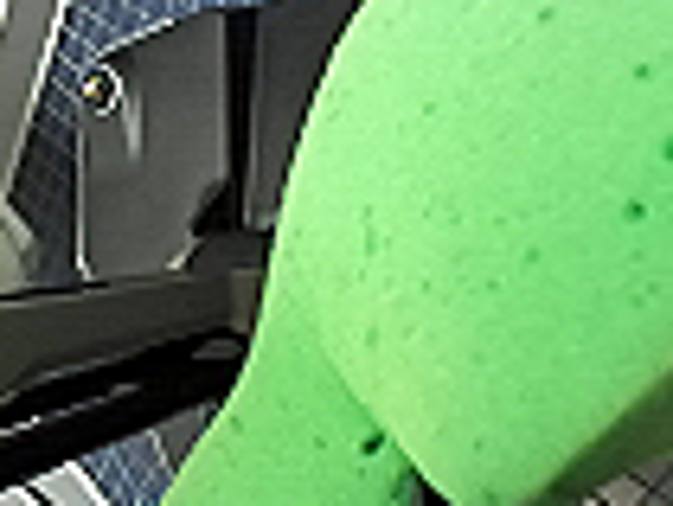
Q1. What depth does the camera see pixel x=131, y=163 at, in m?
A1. Estimated at 0.638 m.

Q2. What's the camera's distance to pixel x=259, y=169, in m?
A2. Around 0.581 m.

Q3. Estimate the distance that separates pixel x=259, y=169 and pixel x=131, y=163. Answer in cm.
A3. Looks like 16.2 cm.

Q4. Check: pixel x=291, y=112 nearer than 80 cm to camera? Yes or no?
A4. yes

